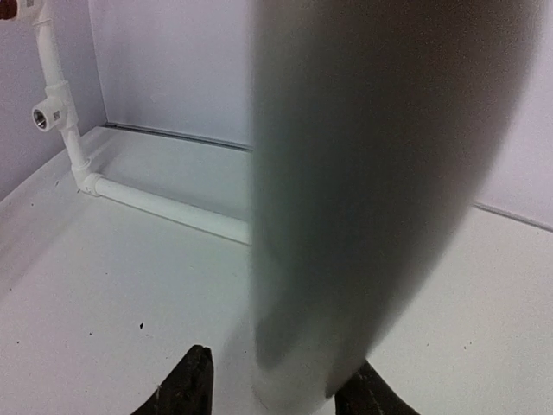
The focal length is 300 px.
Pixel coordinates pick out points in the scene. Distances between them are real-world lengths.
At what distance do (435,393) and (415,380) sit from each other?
0.027 metres

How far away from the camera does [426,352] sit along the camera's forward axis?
249mm

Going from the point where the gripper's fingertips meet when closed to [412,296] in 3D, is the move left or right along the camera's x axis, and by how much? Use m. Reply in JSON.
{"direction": "right", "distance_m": 0.158}

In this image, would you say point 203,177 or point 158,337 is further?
point 203,177

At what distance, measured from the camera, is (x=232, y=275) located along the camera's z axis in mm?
315

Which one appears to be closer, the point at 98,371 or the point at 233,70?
the point at 98,371

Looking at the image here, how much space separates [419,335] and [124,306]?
1.010 ft

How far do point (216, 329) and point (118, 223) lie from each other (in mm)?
203

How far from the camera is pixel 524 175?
39.1 cm

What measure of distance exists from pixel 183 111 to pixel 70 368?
0.476 metres

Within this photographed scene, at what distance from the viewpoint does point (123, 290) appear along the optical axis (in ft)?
0.943

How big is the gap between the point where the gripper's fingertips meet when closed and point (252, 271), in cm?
22.8

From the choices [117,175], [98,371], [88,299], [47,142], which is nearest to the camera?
[98,371]

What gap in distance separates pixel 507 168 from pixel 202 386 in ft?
1.805

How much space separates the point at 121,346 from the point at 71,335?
0.200ft

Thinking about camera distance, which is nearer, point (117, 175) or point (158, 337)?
point (158, 337)

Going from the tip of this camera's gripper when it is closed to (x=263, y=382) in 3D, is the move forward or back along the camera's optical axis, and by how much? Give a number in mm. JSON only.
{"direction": "forward", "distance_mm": 133}

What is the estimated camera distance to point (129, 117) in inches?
23.26

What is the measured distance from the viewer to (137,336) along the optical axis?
25.1cm

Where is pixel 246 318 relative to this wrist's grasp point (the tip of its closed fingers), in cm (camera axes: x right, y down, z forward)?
(-2.6, 5.7, 18.5)

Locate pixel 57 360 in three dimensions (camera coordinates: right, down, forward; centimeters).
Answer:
(-21.0, 15.1, 21.5)

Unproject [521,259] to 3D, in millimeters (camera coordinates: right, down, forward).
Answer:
(389, 80, 343)

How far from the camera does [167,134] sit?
570 millimetres

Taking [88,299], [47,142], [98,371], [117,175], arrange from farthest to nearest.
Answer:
[47,142]
[117,175]
[88,299]
[98,371]

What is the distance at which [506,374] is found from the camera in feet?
0.713

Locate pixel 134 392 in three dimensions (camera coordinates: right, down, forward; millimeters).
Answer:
(-120, 162, 209)

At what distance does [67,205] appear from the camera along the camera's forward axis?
0.382 meters
